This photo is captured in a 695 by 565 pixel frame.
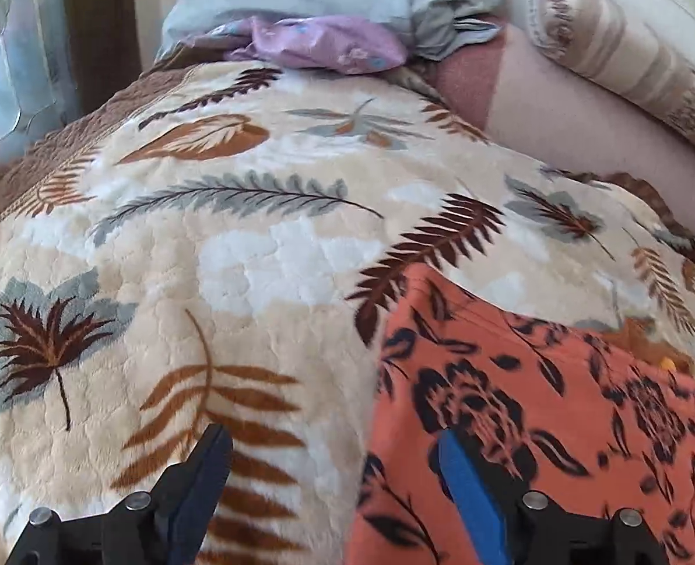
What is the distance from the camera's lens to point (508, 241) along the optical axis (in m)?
0.306

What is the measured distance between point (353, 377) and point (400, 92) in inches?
17.74

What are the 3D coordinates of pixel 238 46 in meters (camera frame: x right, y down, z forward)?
(-0.174, -0.407, 0.489)

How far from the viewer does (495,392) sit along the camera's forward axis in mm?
178

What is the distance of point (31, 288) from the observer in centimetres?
19.5

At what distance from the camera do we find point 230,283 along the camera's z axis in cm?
22.6

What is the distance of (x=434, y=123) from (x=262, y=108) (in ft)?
0.779

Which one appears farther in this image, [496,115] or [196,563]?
[496,115]

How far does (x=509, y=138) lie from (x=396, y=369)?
1.621 feet

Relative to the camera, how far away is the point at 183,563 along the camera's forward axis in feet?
0.182

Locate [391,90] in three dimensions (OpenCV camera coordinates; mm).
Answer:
(67, -290, 481)

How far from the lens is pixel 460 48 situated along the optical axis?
1.559ft

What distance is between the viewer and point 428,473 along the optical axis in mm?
140

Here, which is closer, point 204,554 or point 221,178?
point 204,554

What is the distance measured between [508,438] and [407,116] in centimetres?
44.0

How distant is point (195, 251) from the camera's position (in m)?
0.240

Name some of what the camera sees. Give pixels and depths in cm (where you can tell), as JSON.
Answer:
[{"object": "striped bolster", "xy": [656, 82]}, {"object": "leaf-patterned blanket", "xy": [219, 285], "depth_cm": 22.3}]
